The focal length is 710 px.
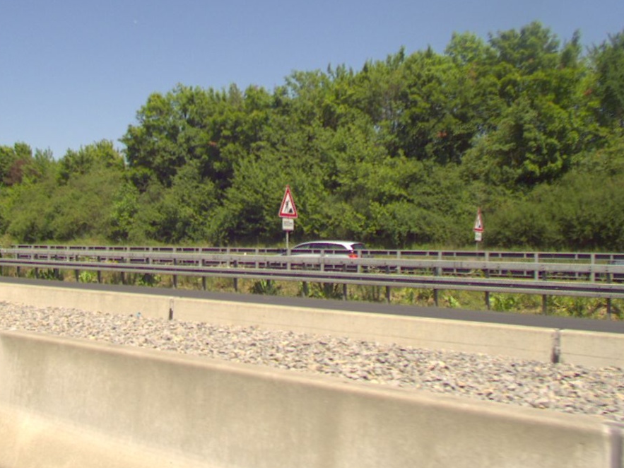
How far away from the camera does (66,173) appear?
71.0 m

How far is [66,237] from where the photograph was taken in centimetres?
6167

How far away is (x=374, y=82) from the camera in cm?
4798

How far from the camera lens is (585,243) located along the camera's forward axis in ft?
124

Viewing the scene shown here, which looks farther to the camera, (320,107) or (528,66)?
(320,107)

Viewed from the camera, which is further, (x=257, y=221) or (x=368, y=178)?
(x=257, y=221)

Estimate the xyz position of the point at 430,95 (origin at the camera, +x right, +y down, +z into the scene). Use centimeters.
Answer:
(712, -839, 4554)

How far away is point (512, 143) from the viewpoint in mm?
42262

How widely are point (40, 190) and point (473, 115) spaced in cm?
4847

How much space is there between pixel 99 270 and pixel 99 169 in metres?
47.7

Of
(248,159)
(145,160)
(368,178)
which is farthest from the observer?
(145,160)

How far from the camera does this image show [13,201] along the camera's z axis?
235ft

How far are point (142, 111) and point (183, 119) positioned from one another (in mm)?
4867

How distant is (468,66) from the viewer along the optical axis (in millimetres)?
51161

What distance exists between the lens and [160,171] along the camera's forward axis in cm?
6289

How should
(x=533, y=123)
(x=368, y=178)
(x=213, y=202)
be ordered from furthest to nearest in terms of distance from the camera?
(x=213, y=202), (x=368, y=178), (x=533, y=123)

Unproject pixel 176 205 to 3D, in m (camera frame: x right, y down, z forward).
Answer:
(-10.37, -2.13, 52.92)

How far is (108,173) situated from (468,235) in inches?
1660

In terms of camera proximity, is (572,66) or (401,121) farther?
(401,121)

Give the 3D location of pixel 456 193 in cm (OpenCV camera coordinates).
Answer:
(802, -230, 4242)

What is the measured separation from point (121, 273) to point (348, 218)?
824 inches

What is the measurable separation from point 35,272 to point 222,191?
24194 millimetres

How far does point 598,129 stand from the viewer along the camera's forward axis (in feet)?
143
